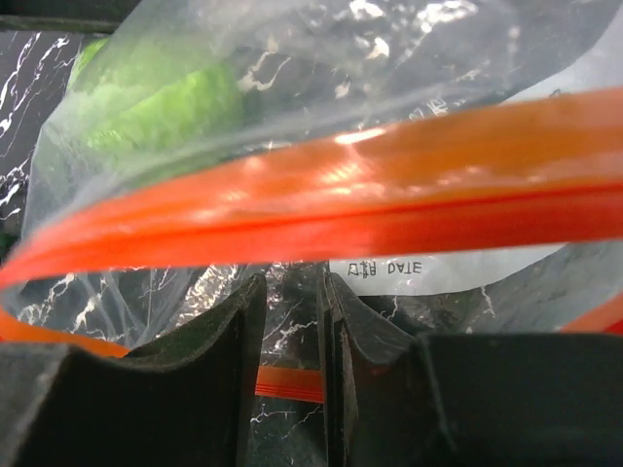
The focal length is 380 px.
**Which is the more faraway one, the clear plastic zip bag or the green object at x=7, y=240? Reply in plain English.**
The green object, I'd say.

